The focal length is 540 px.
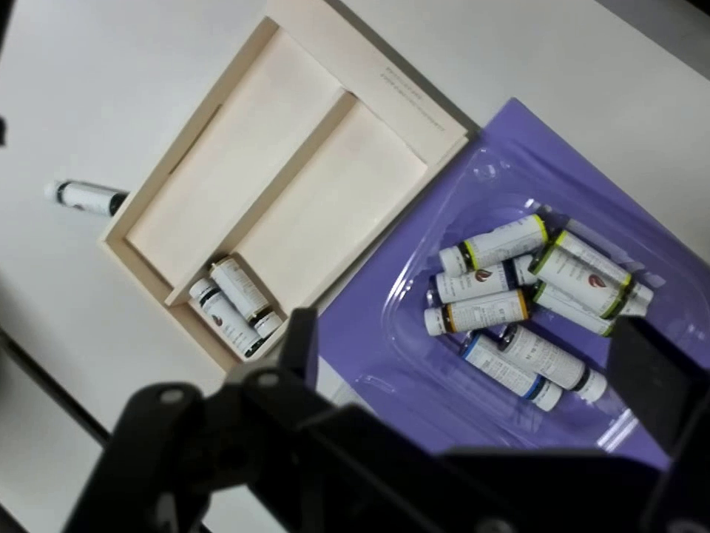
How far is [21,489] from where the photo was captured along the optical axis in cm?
59.7

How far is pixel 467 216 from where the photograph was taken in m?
0.42

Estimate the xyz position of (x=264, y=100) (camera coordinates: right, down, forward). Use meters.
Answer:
(-0.075, -0.138, 0.453)

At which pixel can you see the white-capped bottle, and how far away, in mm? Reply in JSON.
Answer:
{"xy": [546, 358], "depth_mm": 389}

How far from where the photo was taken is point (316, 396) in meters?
0.11

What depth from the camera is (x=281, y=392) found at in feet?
0.36

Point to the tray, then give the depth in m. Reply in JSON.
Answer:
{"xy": [331, 203], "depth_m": 0.448}

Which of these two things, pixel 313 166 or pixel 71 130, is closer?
pixel 313 166

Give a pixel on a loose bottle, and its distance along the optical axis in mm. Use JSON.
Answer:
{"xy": [86, 198], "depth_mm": 504}

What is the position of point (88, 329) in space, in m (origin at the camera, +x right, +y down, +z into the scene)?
(-0.263, 0.062, 0.541)

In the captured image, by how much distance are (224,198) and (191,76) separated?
0.356 feet

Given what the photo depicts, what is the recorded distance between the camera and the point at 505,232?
0.38 meters

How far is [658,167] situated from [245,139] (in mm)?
320

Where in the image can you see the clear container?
(406, 277)

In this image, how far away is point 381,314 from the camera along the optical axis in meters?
0.45

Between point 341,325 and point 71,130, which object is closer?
point 341,325

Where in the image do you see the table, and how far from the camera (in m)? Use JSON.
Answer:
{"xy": [109, 89], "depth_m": 0.498}

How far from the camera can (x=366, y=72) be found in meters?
0.40

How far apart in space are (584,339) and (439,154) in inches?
6.91

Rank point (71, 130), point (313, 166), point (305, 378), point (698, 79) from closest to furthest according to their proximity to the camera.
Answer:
point (305, 378) → point (698, 79) → point (313, 166) → point (71, 130)

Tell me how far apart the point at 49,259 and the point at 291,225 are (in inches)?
10.38

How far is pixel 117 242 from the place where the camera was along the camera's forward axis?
1.652 ft
